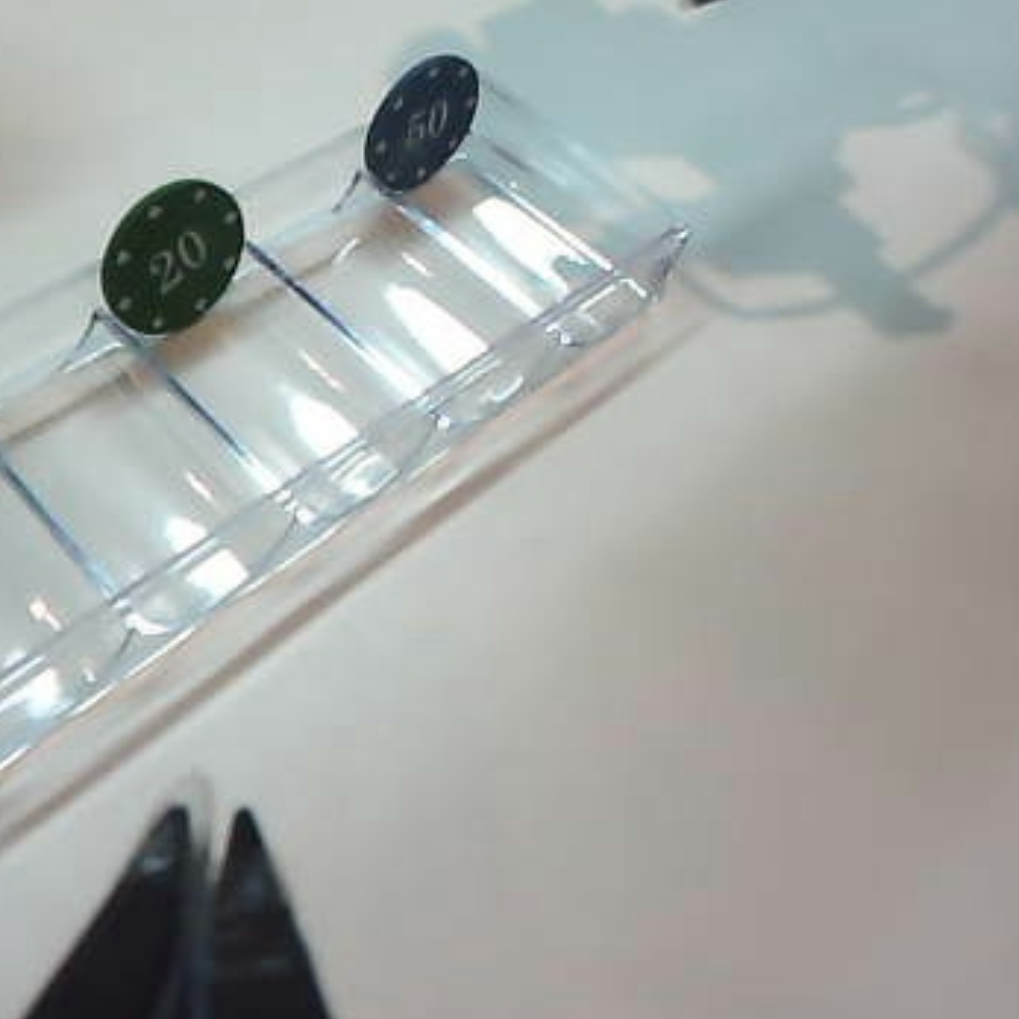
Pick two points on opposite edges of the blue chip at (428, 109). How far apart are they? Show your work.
Real size ≈ 4.0 cm
Endpoints: (383, 187), (460, 58)
Apparent size = sqrt((460 - 383)^2 + (187 - 58)^2) = 150 px
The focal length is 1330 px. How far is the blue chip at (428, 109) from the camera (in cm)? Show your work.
Depth = focal length * real size / apparent size = 1330 * 4.0 / 150 = 35.5 cm
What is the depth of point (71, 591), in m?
0.27
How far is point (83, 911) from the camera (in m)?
0.23
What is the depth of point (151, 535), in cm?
27.8
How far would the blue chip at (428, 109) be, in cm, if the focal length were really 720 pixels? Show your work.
Depth = focal length * real size / apparent size = 720 * 4.0 / 150 = 19.2 cm
